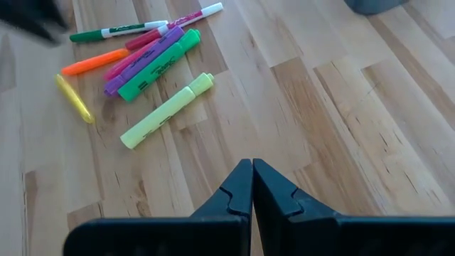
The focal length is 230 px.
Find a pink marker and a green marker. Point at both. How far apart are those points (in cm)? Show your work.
Pink marker: pixel (121, 66), depth ≈ 28.6 cm
Green marker: pixel (155, 68), depth ≈ 27.2 cm
Difference across the image ≈ 4.7 cm
Depth difference = 28.6 - 27.2 = 1.4 cm
Straight-line distance = √(difference across the image² + depth difference²) = √(4.7² + 1.4²) = 4.9 cm
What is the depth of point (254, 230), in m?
0.217
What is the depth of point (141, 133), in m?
0.249
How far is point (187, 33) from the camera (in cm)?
28.3
